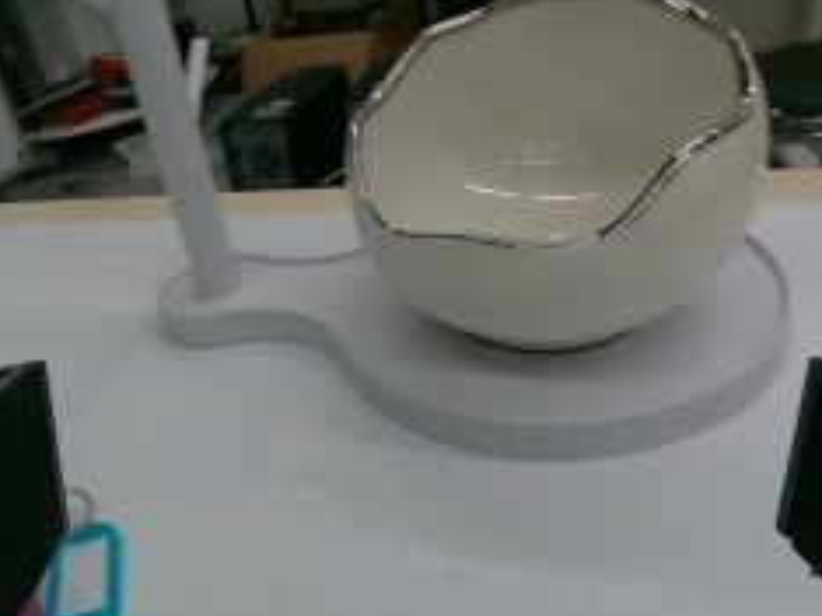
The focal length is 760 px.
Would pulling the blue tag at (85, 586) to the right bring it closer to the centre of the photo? yes
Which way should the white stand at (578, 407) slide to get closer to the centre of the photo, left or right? left
